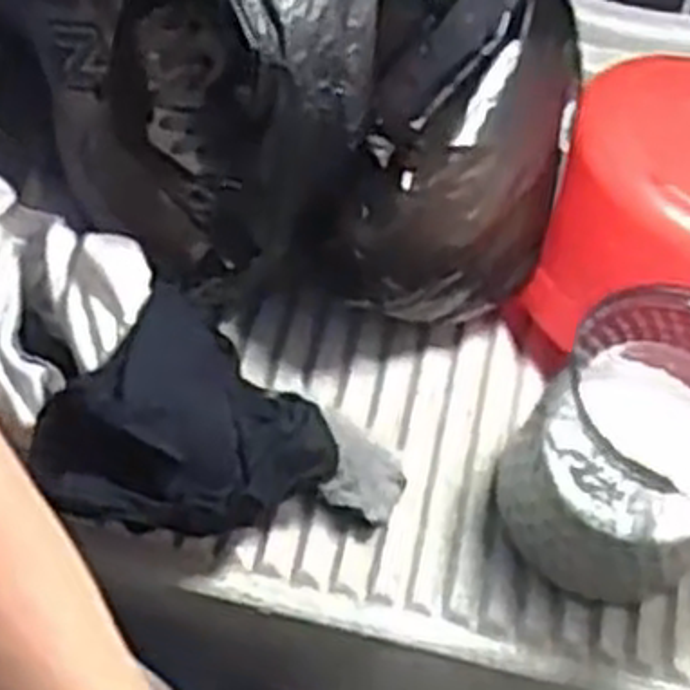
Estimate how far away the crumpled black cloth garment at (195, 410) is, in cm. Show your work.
Opposite edges: (132, 325), (385, 522)
Real size ≈ 14.3 cm
Size in pixels = √((385 − 132)² + (522 − 325)²) = 321 px
Focal length ≈ 1270 px
Distance = focal length × real size / size in pixels = 1270 × 14.3 / 321 = 56.6 cm
